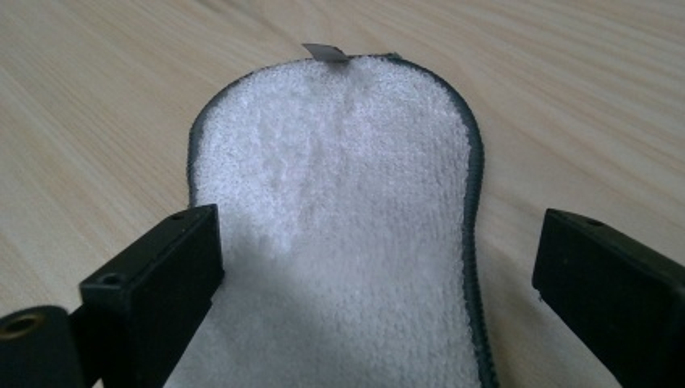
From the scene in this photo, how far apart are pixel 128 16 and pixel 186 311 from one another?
16.2 cm

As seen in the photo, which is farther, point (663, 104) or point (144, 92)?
point (144, 92)

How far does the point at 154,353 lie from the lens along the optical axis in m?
0.062

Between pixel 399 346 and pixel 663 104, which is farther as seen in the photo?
pixel 663 104

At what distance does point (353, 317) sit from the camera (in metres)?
0.106

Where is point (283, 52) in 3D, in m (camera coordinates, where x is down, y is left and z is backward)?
(-0.061, 0.025, -0.152)

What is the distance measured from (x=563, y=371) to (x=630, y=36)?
0.131 meters

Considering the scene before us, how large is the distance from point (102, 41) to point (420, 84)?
14.9 centimetres

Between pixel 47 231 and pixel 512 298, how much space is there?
0.531ft

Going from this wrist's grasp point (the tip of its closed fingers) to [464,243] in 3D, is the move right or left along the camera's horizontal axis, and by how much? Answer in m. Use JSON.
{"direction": "right", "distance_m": 0.031}

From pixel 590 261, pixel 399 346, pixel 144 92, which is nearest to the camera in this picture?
pixel 590 261

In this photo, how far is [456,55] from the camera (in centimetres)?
14.3

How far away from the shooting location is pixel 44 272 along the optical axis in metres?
0.122

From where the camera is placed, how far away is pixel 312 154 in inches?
4.99

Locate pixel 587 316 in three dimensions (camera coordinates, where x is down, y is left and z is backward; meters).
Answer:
(0.025, -0.051, -0.072)

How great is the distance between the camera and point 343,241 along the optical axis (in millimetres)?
115

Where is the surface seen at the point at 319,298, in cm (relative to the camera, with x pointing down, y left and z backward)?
(3.2, 0.7, -10.9)

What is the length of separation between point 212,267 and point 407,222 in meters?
0.063

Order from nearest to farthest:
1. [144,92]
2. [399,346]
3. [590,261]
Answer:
[590,261] < [399,346] < [144,92]

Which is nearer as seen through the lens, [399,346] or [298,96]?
[399,346]

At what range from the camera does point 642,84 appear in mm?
130

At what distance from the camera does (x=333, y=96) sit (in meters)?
0.135

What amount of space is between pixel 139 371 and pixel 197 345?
1.76 inches

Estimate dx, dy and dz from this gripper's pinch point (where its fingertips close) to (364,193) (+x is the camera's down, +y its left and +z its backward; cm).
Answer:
(-0.7, 0.1, -0.9)

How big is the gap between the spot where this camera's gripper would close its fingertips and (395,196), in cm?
1.4

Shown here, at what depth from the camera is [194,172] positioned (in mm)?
129

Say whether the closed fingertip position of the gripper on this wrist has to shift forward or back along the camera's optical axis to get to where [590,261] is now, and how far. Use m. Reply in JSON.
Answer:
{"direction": "back", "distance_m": 0.042}
